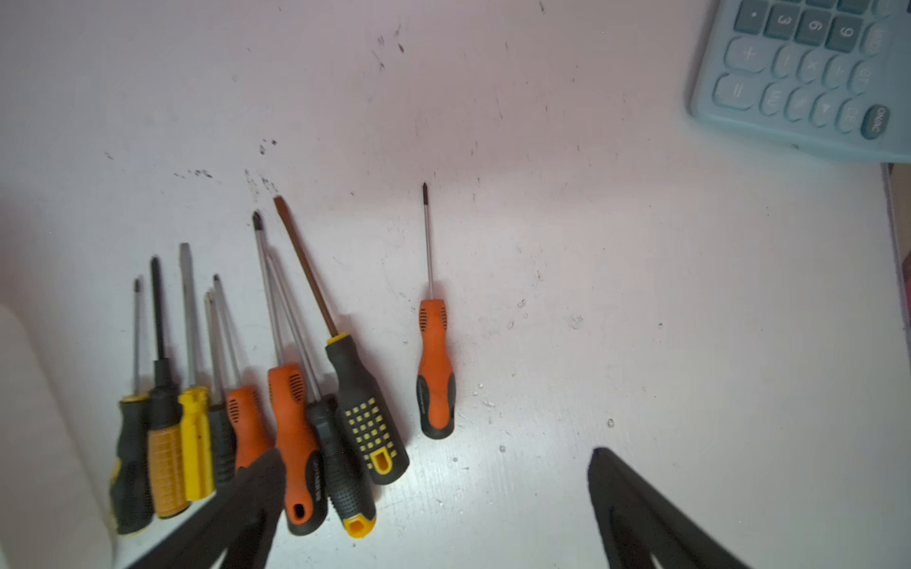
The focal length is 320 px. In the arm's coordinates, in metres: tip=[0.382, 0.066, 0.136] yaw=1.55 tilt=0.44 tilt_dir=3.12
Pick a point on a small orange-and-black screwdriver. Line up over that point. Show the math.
Small orange-and-black screwdriver: pixel (435, 375)
Spot straight below the gripper: (445, 365)
Error right in the image: about -0.007 m
Error up in the image: about -0.005 m
Image right, in the arm's axes = (cos(yaw), sin(yaw)) = (cos(1.55), sin(1.55)) = (0.021, 1.000)
Image up, in the arm's axes = (-sin(yaw), cos(yaw)) = (-1.000, 0.021)
Move = error right * image right + error up * image up = -0.007 * (0.021, 1.000) + (-0.005) * (-1.000, 0.021) = (0.005, -0.007) m
Goal = tip + move = (0.382, 0.066) + (0.005, -0.007) = (0.387, 0.059) m
Distance to move = sqrt(0.005^2 + (-0.007)^2) = 0.009 m
Already lined up (within 0.02 m)? 0.009 < 0.02, so yes
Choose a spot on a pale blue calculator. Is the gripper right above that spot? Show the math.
Pale blue calculator: pixel (812, 74)
Spot straight below the gripper: (445, 365)
Error right in the image: about 0.218 m
Error up in the image: about 0.167 m
Image right, in the arm's axes = (cos(yaw), sin(yaw)) = (cos(1.55), sin(1.55)) = (0.021, 1.000)
Image up, in the arm's axes = (-sin(yaw), cos(yaw)) = (-1.000, 0.021)
Move = error right * image right + error up * image up = 0.218 * (0.021, 1.000) + 0.167 * (-1.000, 0.021) = (-0.162, 0.222) m
Goal = tip + move = (0.382, 0.066) + (-0.162, 0.222) = (0.220, 0.288) m
Distance to move = sqrt((-0.162)^2 + 0.222^2) = 0.275 m
Lined up (within 0.02 m)? 0.275 >= 0.02, so no
